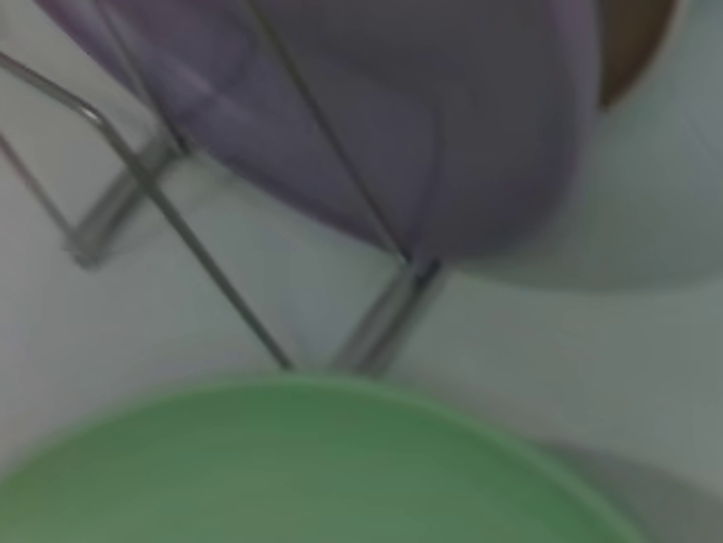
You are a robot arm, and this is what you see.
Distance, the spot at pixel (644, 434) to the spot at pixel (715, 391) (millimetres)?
Close to 17 millimeters.
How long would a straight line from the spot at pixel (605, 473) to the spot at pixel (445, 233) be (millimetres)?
About 60 millimeters apart.
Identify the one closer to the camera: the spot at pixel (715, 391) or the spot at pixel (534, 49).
Looks like the spot at pixel (534, 49).
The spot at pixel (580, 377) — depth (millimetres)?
The depth is 292 millimeters.
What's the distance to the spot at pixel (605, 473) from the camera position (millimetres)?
Depth: 279 millimeters.
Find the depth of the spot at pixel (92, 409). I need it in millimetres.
Its depth is about 324 millimeters.
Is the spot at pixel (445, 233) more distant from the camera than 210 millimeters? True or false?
true
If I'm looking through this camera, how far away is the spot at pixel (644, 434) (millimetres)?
Roughly 281 millimeters.
